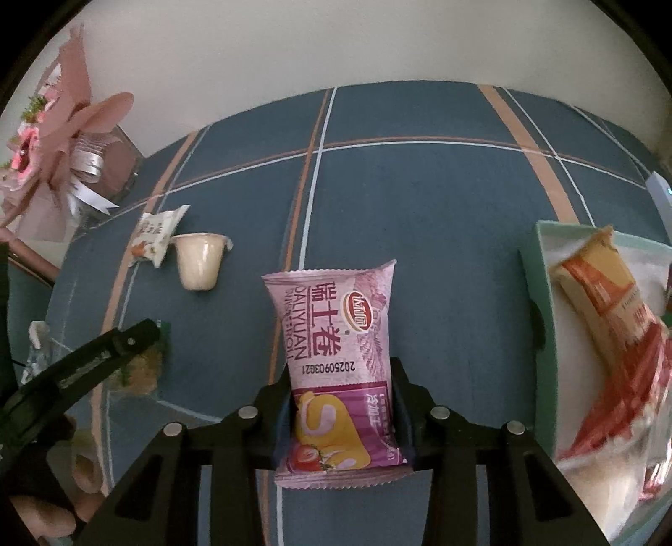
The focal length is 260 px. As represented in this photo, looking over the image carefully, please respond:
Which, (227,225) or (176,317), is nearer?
(176,317)

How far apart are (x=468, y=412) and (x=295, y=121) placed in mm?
312

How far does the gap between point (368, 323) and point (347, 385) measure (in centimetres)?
2.5

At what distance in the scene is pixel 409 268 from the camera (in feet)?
0.493

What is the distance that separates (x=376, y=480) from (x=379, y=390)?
0.126ft

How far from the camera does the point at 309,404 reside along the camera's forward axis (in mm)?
88

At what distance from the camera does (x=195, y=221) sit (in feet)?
0.694

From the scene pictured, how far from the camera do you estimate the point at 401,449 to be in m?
0.077

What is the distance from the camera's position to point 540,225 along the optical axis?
110 mm

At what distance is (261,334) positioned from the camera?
15.5 cm

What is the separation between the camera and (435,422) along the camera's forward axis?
7.1 centimetres

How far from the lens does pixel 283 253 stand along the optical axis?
173 millimetres

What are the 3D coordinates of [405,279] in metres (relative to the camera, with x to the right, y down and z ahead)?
(0.038, -0.009, 0.148)

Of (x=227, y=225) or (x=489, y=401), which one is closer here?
(x=489, y=401)

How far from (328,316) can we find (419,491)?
0.350ft

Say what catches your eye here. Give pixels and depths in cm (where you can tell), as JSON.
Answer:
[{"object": "orange-and-red snack packet", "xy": [612, 319]}, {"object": "cup", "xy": [199, 259], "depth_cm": 15.8}, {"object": "mint-green box", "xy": [542, 328], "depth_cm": 10.6}, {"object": "pink Swiss-roll packet", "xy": [332, 336], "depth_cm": 9.5}]

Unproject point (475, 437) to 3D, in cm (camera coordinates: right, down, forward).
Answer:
(4.3, 4.6, 6.6)
